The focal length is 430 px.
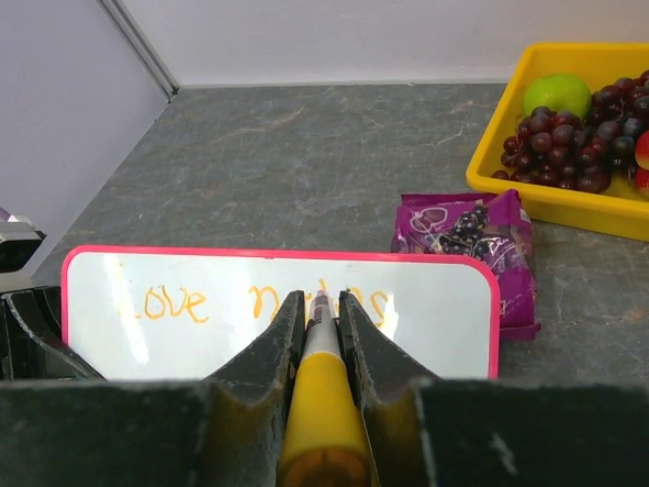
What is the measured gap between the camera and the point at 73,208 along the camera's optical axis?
812 mm

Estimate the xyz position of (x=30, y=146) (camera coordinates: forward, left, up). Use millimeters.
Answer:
(754, 517, 169)

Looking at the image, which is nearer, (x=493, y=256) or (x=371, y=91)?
(x=493, y=256)

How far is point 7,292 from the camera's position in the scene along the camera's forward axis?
360mm

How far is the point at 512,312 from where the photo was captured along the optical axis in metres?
0.36

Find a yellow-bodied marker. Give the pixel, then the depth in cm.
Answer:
(324, 404), 7.7 cm

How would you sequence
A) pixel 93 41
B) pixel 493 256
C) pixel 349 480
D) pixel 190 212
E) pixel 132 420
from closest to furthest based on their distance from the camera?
pixel 132 420, pixel 349 480, pixel 493 256, pixel 190 212, pixel 93 41

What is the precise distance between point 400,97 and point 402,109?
3.1 cm

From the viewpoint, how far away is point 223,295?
0.33 metres

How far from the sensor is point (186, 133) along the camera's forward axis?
2.673 feet

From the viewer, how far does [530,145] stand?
474 millimetres

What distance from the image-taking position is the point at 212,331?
1.077 feet

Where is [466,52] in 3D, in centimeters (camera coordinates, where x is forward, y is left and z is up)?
(62.7, -20.7, 28.0)

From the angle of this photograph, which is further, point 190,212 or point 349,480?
point 190,212

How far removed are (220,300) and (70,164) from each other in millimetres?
665

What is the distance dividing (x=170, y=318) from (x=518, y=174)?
399 mm

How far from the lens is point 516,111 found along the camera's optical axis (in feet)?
1.69

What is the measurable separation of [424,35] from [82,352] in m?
0.60
